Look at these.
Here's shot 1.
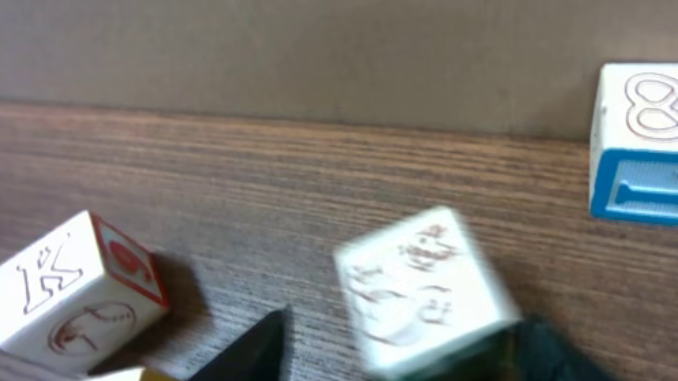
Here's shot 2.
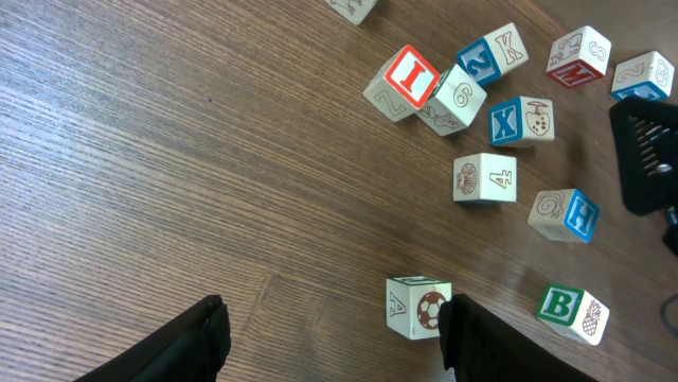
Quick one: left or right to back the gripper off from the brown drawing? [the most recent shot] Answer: left
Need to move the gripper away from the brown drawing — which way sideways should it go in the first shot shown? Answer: right
